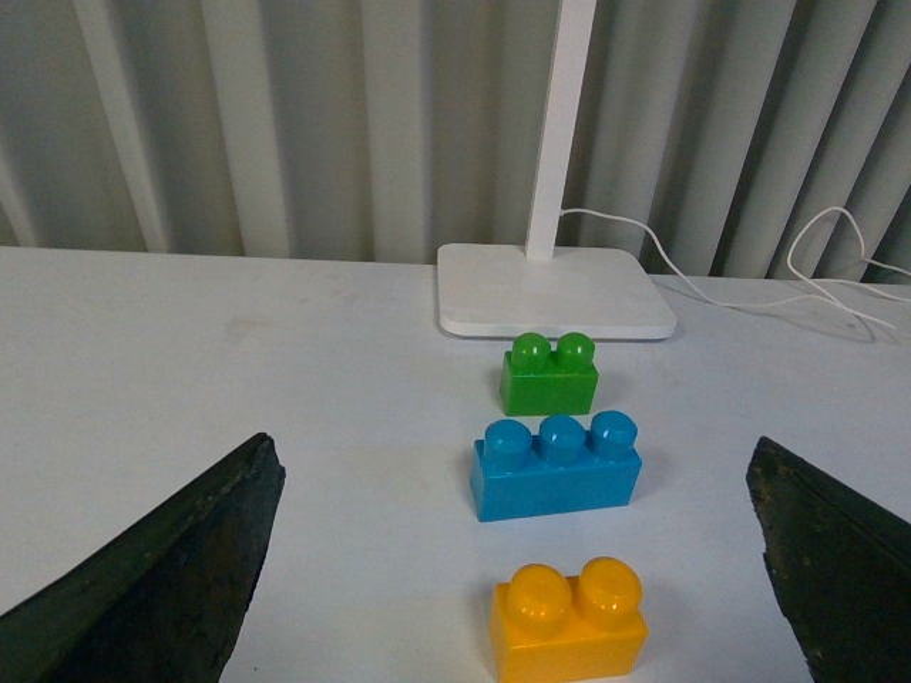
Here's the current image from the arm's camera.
[request] What's the distance from the claw tips to the block at pixel (567, 468)? (Unit: cm) A rough figure will do.
[reply] 23 cm
